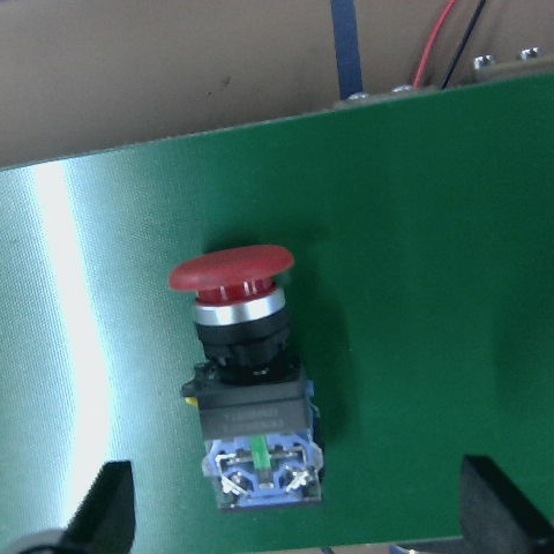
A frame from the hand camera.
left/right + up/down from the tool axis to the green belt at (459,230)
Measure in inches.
right: 2.3in, up: 2.8in
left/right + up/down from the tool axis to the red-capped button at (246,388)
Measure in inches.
left: 0.6in, up: 0.9in
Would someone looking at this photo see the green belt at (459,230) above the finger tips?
yes
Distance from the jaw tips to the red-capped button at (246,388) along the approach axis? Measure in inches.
0.3in
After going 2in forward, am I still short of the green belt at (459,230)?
no
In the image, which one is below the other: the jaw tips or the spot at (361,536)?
the spot at (361,536)
